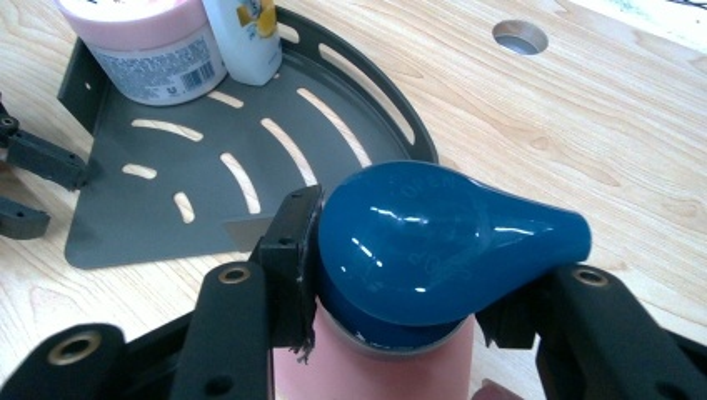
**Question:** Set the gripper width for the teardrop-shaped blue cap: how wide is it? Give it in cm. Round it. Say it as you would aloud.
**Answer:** Four centimetres

